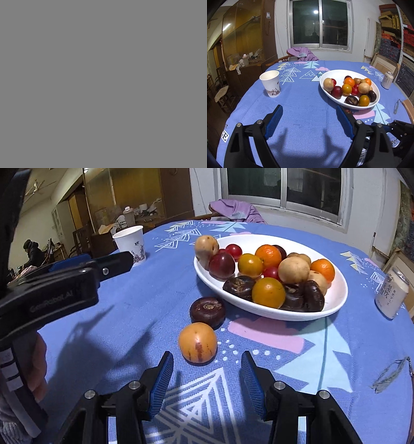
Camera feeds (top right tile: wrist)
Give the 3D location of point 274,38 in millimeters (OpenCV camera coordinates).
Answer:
(-599, -809, 1111)

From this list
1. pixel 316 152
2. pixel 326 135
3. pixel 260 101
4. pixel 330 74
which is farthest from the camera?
pixel 330 74

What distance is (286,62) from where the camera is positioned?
574mm

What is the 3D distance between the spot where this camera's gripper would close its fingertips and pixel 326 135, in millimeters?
99

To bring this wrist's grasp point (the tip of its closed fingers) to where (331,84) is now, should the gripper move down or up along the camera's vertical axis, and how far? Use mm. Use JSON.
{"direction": "up", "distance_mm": 37}

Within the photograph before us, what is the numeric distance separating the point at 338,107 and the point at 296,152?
132 mm

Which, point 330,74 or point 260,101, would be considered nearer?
point 260,101

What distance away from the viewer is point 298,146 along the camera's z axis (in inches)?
5.35

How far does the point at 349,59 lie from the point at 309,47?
77.2 cm

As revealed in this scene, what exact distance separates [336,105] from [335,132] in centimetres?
9.0

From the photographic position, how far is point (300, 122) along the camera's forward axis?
0.632 feet

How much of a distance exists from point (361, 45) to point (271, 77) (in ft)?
5.17

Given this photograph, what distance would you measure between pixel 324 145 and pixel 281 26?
152.7 cm

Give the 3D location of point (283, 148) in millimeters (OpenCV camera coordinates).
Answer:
(-57, 141, 128)

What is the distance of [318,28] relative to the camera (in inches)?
45.19

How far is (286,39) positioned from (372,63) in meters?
1.66

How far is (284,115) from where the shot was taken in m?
0.21

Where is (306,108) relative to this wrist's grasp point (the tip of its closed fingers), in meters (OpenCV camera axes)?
(-0.009, 0.035, 0.101)

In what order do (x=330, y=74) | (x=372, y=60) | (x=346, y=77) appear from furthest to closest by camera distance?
(x=372, y=60) > (x=330, y=74) > (x=346, y=77)

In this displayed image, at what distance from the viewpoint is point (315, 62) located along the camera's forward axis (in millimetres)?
551

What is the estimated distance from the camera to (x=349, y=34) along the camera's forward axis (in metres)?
1.11

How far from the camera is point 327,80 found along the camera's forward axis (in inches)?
9.17

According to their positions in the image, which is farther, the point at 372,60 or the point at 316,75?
the point at 372,60

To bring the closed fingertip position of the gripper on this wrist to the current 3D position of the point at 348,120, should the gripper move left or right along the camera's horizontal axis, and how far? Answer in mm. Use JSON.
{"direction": "right", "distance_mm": 44}

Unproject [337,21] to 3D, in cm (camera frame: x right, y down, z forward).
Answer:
(50.6, -116.2, 103.2)

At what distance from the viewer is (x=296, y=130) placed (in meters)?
0.17

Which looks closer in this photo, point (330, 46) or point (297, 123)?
point (297, 123)
